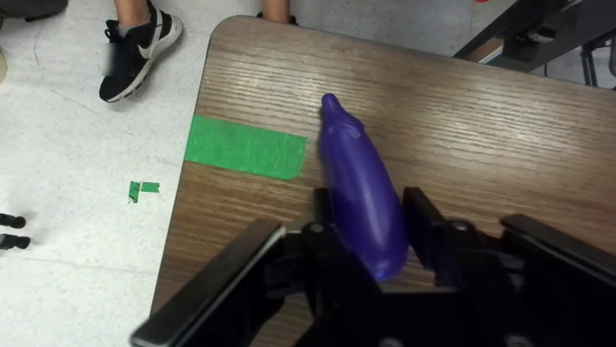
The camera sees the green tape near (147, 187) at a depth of 86.8 cm.
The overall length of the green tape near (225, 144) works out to 6.3 cm.
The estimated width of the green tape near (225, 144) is 2.4 cm.
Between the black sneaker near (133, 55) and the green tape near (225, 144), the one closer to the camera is the green tape.
